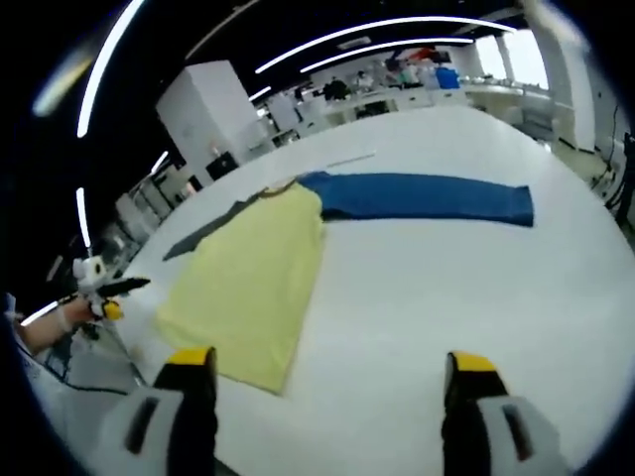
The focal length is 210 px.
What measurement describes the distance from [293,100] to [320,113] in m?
0.408

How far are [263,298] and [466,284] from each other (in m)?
0.213

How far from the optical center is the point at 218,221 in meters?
0.528

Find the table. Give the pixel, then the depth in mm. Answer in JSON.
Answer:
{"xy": [446, 288], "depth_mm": 158}

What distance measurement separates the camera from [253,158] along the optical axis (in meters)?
2.674

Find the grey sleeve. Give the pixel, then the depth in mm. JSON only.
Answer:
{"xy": [203, 230], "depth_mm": 535}

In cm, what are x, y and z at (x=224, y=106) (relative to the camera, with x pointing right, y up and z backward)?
(-147.8, 213.8, -214.0)

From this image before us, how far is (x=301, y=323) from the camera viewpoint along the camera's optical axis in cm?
19.1

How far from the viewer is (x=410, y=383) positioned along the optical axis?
0.389ft

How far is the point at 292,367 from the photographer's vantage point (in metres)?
0.162

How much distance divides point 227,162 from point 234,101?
1097 millimetres

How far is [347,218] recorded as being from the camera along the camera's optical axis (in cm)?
28.6

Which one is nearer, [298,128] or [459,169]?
[459,169]

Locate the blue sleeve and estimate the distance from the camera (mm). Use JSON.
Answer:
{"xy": [422, 196], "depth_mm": 254}

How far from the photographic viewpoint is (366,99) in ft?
6.737

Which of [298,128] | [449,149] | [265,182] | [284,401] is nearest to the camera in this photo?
[284,401]

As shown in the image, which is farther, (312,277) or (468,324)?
(312,277)

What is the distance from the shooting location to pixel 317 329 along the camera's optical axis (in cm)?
18.1

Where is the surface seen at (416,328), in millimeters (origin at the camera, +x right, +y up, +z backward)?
(69, -57, -146)

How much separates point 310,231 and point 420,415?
0.251m
